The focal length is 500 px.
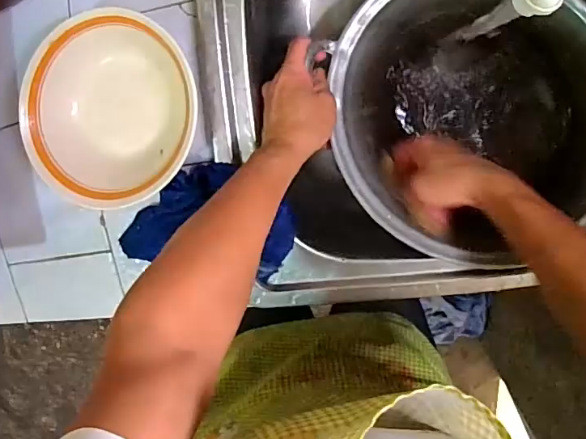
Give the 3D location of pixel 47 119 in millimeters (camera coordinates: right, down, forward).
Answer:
(-244, -102, 445)

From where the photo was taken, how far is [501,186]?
40.4cm

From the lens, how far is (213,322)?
1.071 ft

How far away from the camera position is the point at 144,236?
48.2 cm

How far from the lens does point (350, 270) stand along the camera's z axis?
48.7 centimetres

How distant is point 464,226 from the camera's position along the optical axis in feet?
1.722

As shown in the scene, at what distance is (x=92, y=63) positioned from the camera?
0.420 m

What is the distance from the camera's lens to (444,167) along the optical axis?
440 millimetres

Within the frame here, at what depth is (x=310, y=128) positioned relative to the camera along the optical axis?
42.6cm

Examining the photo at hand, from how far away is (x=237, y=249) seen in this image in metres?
0.361

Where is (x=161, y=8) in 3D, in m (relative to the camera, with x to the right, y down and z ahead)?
(-0.127, -0.200, 0.430)
